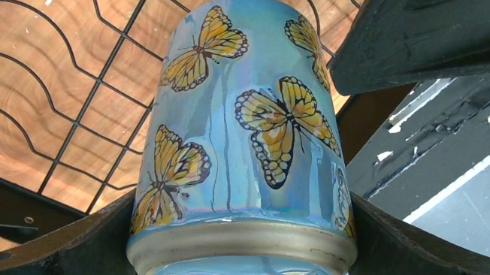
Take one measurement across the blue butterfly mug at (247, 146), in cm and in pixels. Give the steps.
Real span ≈ 7.0 cm
Edges: (142, 158), (338, 137)
Span in the image = √((338 − 142)² + (158 − 137)²) = 197 px
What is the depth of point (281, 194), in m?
0.093
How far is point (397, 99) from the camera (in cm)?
21.2
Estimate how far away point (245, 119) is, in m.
0.103
